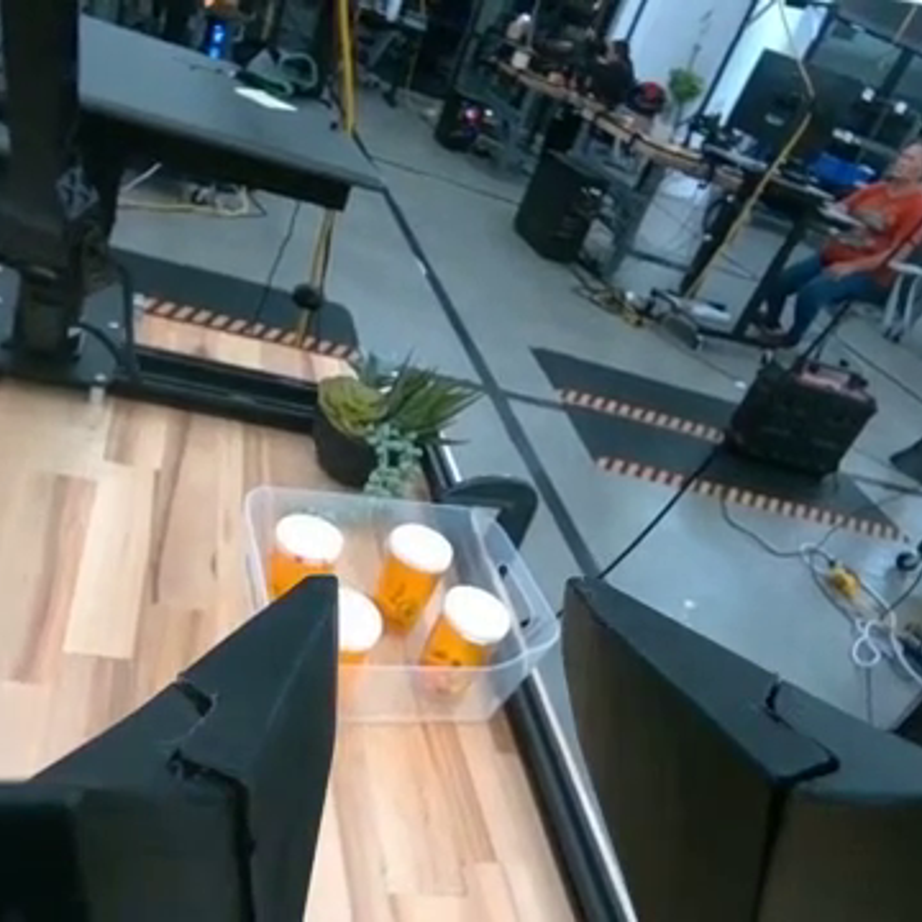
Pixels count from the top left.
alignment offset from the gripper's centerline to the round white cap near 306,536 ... 6.2 cm to the left and 17.9 cm down
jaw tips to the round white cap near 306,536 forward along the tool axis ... 39.9 cm
